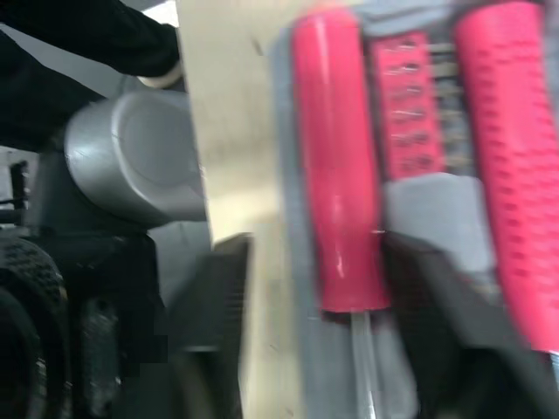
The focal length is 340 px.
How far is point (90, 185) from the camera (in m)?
0.213
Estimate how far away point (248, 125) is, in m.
0.133
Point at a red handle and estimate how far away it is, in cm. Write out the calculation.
Position in the image: (336, 175)
Edges: (303, 165), (373, 157)
Size in the image = √((373 - 303)² + (165 - 157)²) = 70 px
Actual size ≈ 2.2 cm
Depth = focal length · actual size / size in the image = 340 · 2.2 / 70 = 10.7 cm
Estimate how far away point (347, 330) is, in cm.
10.3
